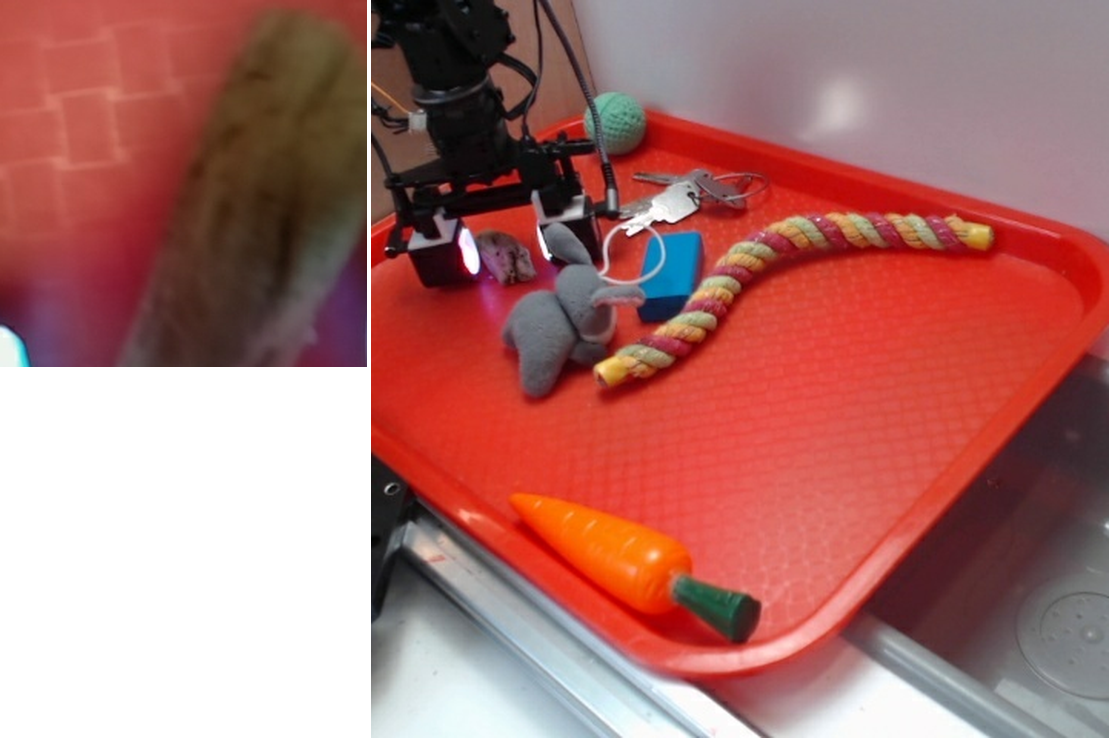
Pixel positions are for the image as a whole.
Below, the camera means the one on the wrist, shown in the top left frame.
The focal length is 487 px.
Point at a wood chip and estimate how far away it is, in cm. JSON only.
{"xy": [257, 269], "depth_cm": 6.5}
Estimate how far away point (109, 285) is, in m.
0.07
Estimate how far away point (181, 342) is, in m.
0.07
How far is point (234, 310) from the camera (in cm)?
6.5
